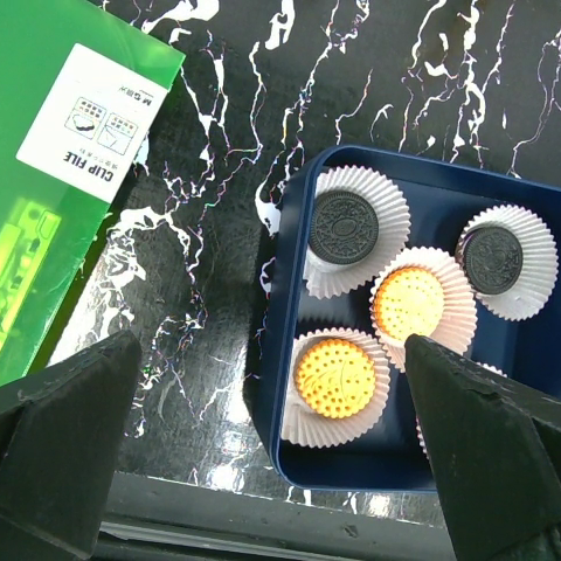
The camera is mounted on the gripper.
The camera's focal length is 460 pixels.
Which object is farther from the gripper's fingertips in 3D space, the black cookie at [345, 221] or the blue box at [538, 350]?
the blue box
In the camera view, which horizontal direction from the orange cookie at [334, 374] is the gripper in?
left
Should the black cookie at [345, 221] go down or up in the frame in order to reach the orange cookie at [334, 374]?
down
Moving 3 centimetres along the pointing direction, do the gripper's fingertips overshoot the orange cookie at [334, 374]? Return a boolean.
false
